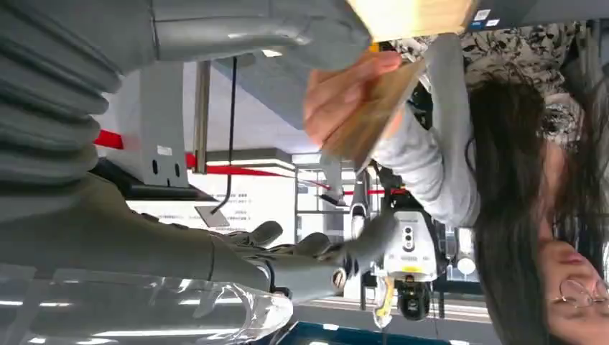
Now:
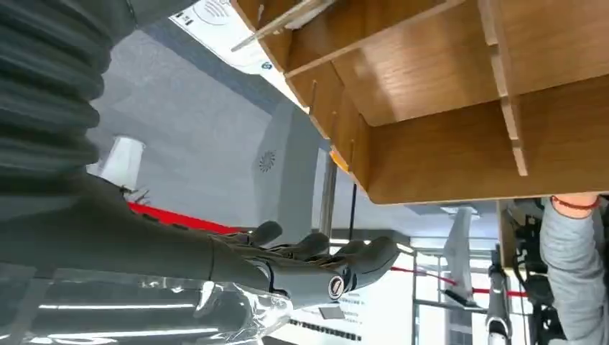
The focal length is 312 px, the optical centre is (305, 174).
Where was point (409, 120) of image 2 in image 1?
out of view
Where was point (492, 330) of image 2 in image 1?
[354, 214]
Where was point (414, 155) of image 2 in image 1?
out of view
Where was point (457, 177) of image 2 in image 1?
out of view
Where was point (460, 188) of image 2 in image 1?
out of view
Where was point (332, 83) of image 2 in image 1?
out of view
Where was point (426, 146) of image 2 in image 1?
out of view
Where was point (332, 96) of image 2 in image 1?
out of view
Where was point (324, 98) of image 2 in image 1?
out of view
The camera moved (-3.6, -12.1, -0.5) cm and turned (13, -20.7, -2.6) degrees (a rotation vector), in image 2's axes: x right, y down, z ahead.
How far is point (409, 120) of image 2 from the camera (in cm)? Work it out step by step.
In image 1: out of view, so can't triangulate
Depth by eye ≈ 22.0 cm
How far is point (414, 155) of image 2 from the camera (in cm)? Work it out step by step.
In image 1: out of view, so can't triangulate
Depth by eye ≈ 20.9 cm
